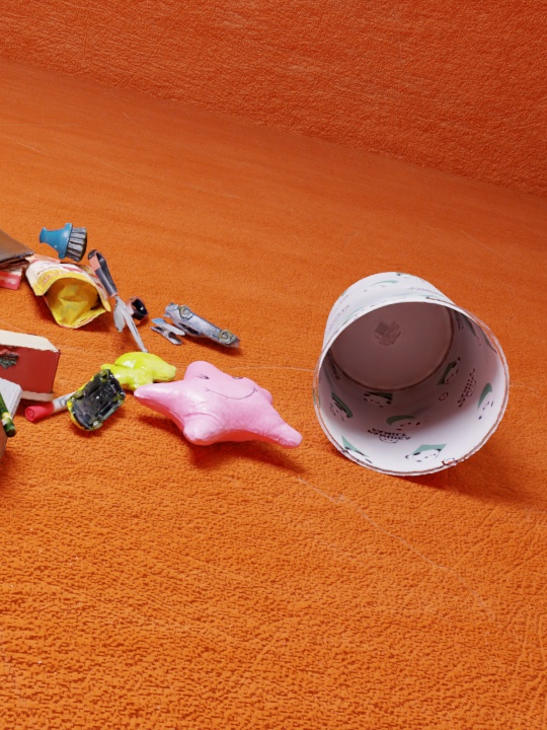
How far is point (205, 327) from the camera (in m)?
1.34
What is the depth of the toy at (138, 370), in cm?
119.2
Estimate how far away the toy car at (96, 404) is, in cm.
107.7
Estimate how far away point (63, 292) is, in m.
1.33
